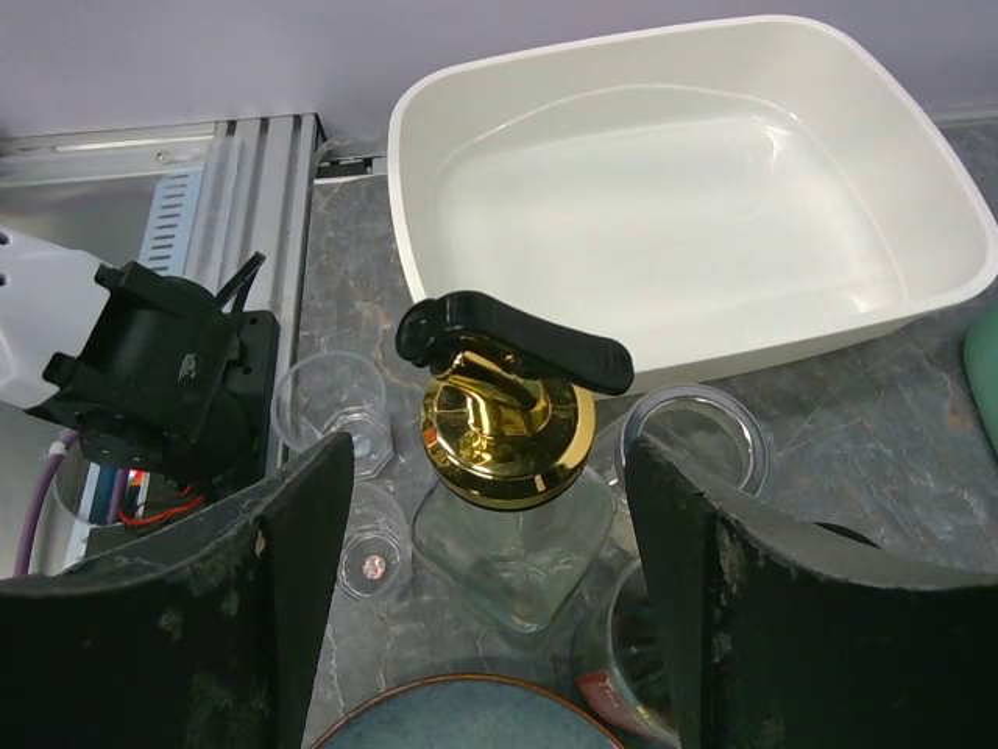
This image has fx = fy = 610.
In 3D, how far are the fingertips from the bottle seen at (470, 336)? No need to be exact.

6 cm

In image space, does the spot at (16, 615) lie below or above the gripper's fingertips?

Below

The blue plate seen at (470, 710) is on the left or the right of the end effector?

Left

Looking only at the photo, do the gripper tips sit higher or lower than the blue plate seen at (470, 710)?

Higher

